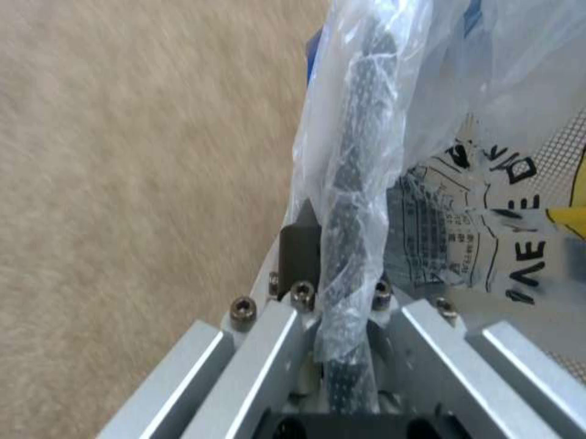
Say which is nearer to the lens: pixel (258, 133) or pixel (481, 261).
pixel (481, 261)
Work out how far pixel (33, 288) is from the camera's viewpoint. In cm, please. Number only.
34.7
Out of pixel (37, 139) and pixel (457, 97), which is closer in?
pixel (457, 97)
What's the camera's distance to pixel (285, 161), in cm? Number only.
41.7
Give the 3D distance separating pixel (37, 139) and pixel (258, 133). In cm, please. Number only.
28.3
